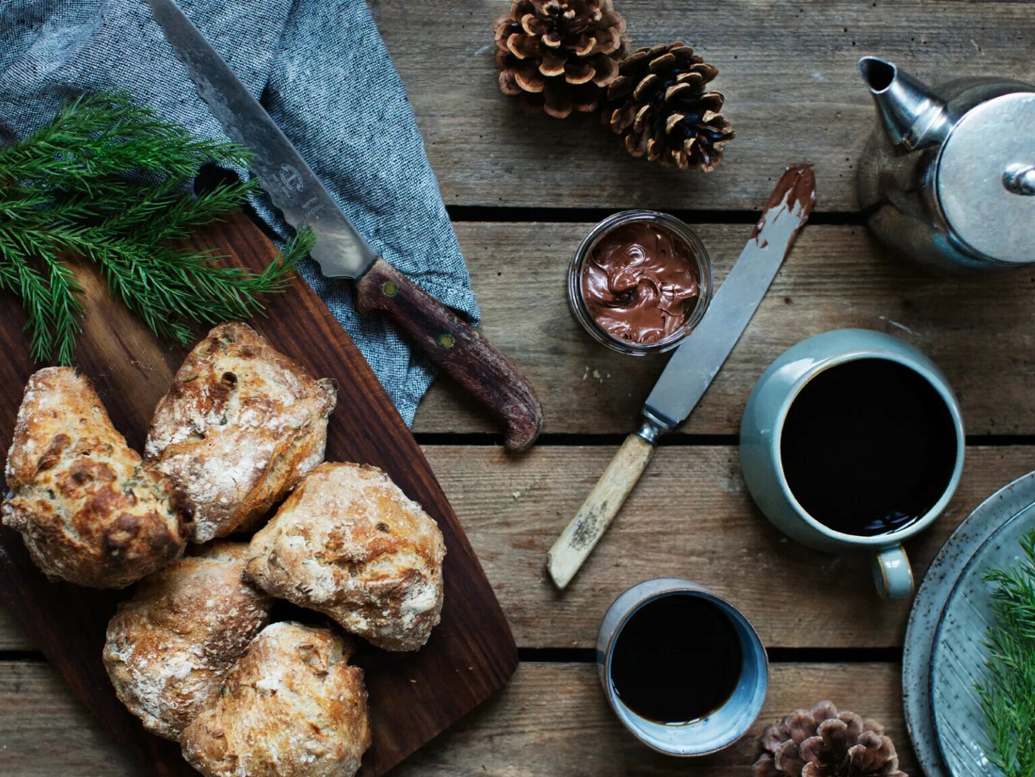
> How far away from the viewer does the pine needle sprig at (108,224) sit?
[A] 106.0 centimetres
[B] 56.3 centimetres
[B] 56.3 centimetres
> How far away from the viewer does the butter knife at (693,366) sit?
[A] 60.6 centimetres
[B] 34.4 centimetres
[A] 60.6 centimetres
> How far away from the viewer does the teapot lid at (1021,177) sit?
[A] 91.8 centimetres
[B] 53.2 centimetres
[B] 53.2 centimetres
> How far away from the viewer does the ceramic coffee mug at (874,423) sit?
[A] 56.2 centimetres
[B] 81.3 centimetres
[A] 56.2 centimetres
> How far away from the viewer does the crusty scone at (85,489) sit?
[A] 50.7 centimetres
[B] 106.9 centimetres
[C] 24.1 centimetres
[A] 50.7 centimetres
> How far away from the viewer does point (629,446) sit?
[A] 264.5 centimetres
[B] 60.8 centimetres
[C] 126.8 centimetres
[B] 60.8 centimetres
